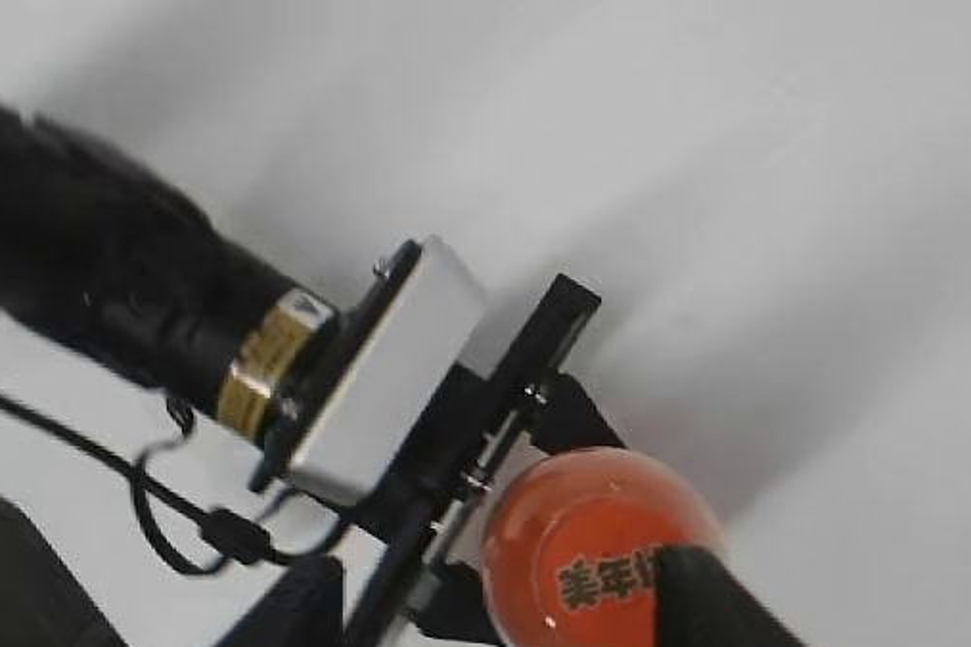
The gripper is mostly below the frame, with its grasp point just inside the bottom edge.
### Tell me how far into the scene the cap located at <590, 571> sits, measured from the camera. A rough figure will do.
17 cm.

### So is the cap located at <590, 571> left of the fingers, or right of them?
Right.

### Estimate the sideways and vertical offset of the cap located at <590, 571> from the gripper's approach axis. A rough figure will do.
Right: 2 cm, then down: 2 cm.

